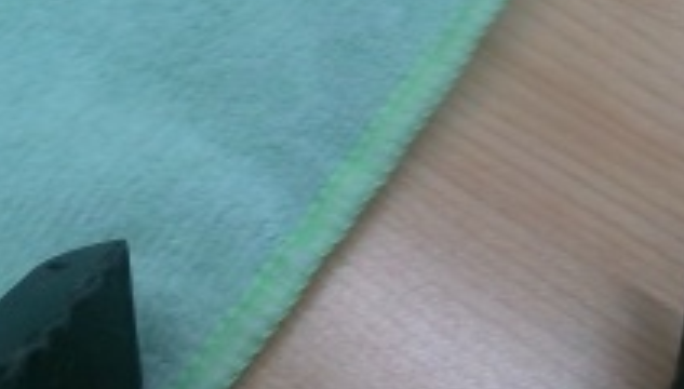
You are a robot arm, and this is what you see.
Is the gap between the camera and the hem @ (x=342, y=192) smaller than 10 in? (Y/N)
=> Y
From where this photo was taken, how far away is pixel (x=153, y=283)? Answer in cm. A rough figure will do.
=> Roughly 10 cm
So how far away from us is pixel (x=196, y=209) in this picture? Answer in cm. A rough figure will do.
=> Roughly 11 cm
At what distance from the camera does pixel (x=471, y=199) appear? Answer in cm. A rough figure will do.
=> Roughly 11 cm
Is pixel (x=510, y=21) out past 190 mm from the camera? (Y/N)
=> N
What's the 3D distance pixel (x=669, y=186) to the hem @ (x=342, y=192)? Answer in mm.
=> Roughly 53 mm
